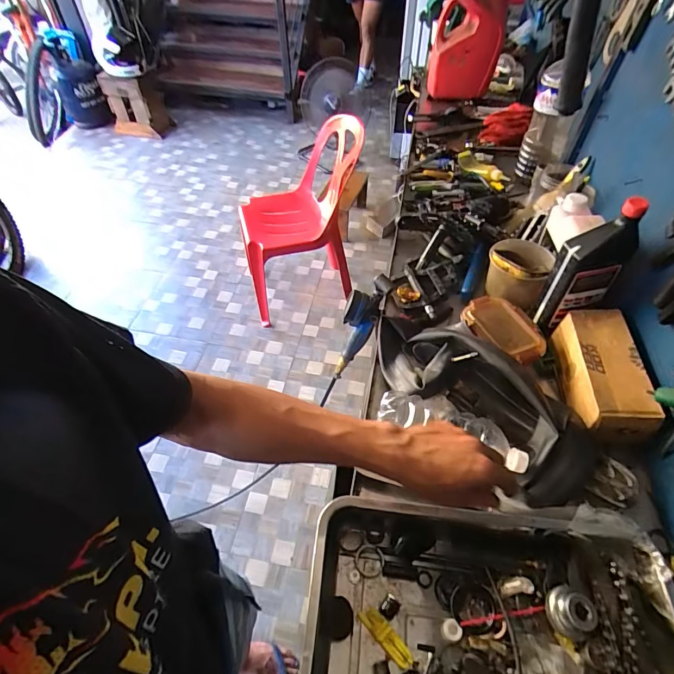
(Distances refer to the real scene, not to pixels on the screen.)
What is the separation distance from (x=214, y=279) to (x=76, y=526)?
1.893 metres

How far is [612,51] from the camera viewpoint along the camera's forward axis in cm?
85.0

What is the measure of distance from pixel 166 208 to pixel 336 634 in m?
2.359

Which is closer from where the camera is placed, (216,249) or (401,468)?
(401,468)

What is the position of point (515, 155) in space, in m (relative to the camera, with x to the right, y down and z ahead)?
(0.506, -0.516, 1.173)

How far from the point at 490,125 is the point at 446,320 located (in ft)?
2.433

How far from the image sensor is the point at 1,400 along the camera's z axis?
8.53 inches

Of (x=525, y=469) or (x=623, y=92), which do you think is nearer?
(x=525, y=469)

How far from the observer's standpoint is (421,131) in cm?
122.8

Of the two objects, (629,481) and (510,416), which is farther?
(510,416)

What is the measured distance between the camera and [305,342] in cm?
182.2

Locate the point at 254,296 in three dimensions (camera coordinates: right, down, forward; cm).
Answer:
(-38.9, -19.1, 194.8)

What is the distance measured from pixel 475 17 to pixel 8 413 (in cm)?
146.9

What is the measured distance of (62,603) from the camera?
0.713 feet

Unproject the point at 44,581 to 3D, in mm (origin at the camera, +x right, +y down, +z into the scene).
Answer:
(-147, 123, 206)

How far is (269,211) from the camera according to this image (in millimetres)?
1785

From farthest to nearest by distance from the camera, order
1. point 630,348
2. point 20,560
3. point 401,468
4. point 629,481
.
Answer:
point 630,348 > point 629,481 > point 401,468 > point 20,560

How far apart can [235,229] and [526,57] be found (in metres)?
1.536

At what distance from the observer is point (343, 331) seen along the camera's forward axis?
1.863 metres

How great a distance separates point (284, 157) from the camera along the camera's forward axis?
2676 mm

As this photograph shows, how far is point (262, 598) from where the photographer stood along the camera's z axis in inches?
47.84

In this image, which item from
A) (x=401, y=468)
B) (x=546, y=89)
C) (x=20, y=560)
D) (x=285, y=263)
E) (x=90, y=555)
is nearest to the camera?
(x=20, y=560)

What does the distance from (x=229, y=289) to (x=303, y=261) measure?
0.407m
